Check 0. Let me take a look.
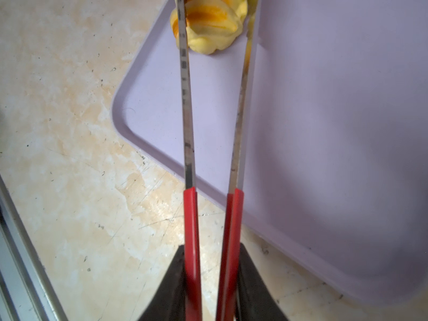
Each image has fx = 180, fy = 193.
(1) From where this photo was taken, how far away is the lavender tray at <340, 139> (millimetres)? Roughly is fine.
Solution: 138
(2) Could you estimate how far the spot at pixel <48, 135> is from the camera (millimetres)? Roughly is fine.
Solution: 206
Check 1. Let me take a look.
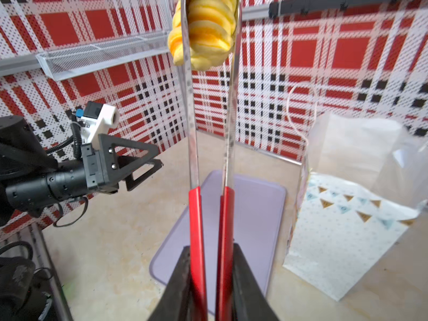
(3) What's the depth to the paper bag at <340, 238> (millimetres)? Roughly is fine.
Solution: 279
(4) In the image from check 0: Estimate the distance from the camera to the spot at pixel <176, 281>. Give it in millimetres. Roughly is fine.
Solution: 69
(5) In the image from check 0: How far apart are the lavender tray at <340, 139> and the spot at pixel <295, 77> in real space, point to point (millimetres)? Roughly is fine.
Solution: 59
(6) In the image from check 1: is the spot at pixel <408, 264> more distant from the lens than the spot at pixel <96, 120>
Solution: yes
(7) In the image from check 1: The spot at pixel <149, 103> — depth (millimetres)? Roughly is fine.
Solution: 784
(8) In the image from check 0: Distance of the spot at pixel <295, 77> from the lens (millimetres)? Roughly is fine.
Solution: 150
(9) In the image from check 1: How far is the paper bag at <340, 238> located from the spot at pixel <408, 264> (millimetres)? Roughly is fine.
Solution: 259
